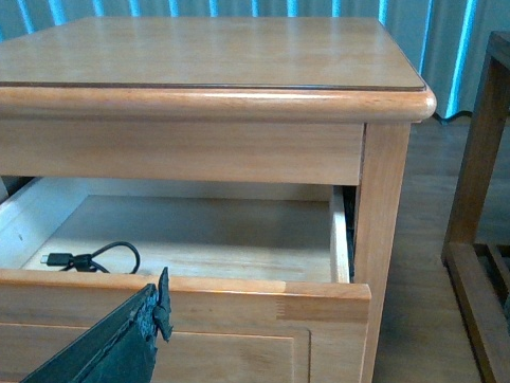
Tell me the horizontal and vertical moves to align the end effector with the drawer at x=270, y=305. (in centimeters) left 2 cm and down 13 cm
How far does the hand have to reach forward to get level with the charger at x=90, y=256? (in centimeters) about 28 cm
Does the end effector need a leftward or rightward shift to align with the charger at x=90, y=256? left
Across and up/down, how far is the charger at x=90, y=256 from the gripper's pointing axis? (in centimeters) left 22 cm and down 20 cm
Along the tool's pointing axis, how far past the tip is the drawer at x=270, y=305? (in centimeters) about 13 cm
